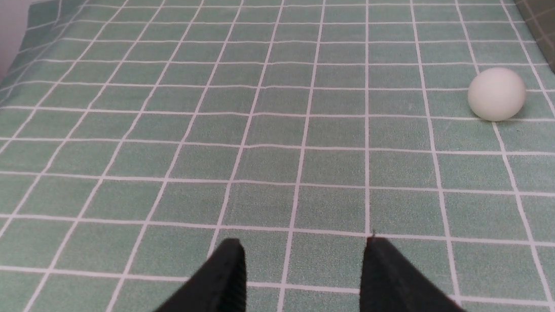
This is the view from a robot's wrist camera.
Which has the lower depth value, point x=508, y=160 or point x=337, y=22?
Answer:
point x=508, y=160
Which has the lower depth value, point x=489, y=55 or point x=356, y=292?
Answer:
point x=356, y=292
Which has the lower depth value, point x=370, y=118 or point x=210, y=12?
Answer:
point x=370, y=118
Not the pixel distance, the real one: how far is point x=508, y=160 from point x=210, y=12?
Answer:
35.4 cm
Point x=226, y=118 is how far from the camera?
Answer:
38.3 cm
